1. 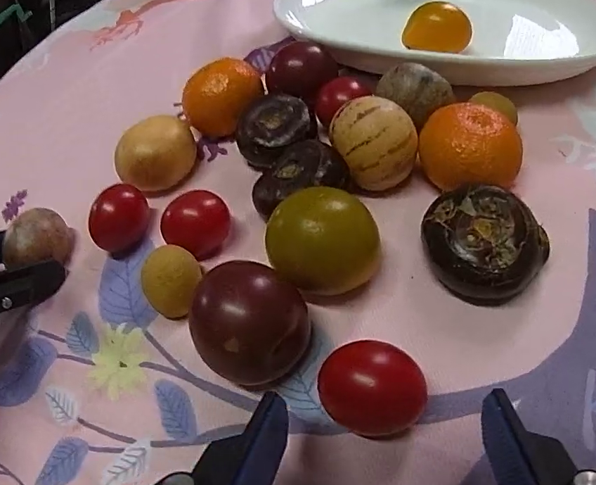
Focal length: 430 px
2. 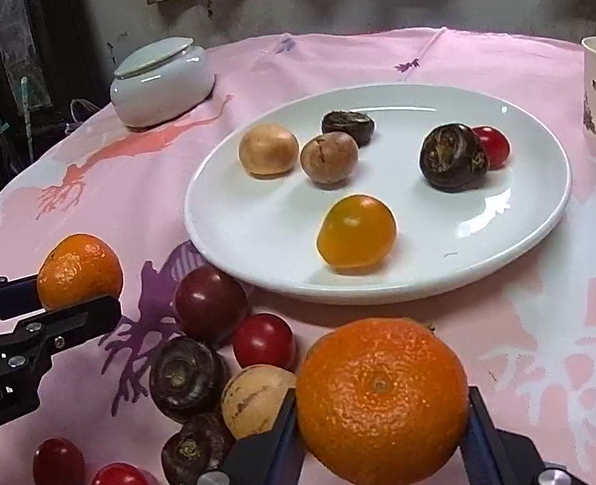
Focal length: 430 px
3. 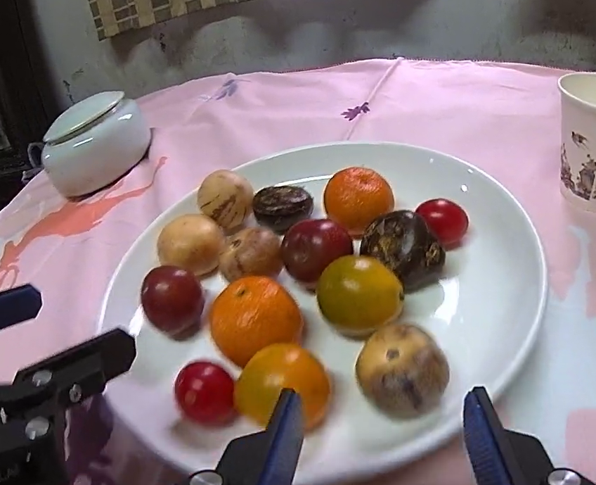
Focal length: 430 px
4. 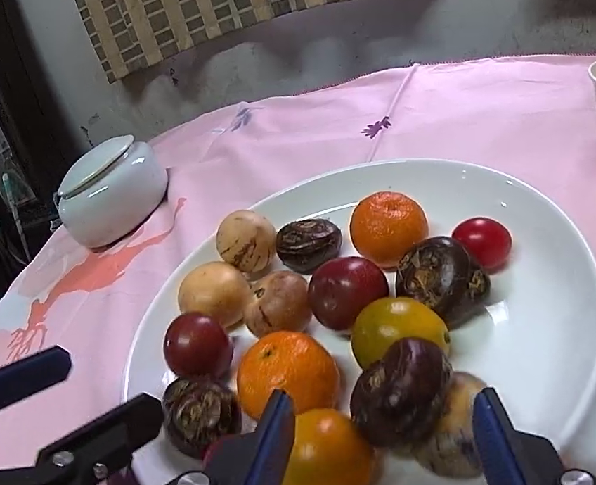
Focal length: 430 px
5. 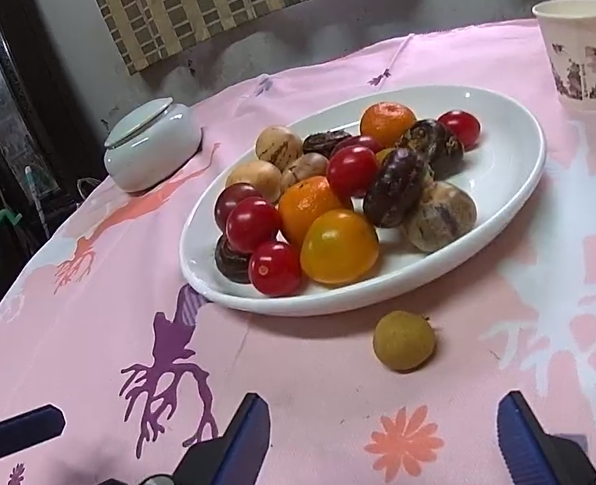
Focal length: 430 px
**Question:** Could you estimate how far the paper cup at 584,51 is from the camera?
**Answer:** 245 mm

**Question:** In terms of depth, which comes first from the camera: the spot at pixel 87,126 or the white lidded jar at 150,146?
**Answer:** the white lidded jar at 150,146

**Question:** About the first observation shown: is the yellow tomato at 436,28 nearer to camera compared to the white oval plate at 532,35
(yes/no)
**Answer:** yes

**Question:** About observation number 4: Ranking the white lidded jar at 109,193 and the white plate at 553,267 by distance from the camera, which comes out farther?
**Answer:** the white lidded jar

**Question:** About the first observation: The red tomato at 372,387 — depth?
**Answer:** 115 mm

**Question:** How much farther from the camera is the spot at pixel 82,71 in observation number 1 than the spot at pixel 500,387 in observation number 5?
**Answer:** 215 mm

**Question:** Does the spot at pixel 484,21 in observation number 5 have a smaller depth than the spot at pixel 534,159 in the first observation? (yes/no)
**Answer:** no

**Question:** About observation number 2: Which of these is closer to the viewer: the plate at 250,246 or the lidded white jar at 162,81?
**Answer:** the plate

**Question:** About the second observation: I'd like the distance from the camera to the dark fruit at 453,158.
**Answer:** 260 mm

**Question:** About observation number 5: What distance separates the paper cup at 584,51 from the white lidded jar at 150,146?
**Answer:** 471 mm

